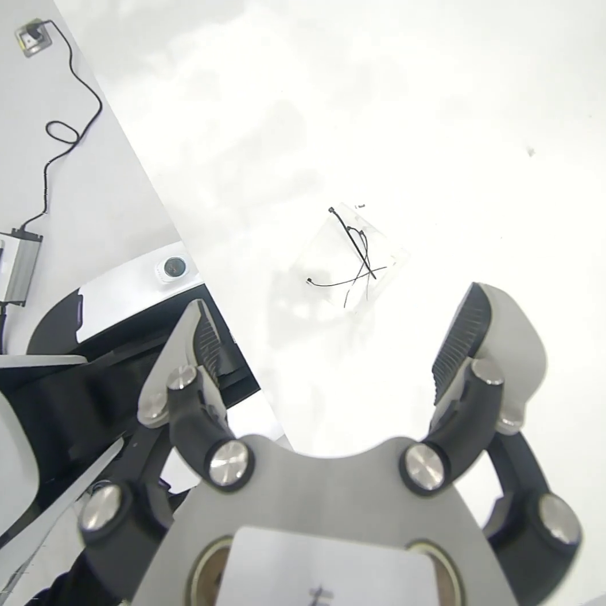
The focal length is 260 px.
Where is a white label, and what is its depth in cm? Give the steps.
Position in the image: (272, 567)
Opposite edges: (226, 566), (432, 566)
Span in pixels = 432 - 226 = 206 px
True span: about 3.5 cm
Distance = focal length * true span / span in pixels = 260 * 3.5 / 206 = 4.4 cm
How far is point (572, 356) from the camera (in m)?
0.292
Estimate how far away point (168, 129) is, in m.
0.314
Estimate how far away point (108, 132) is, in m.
1.008
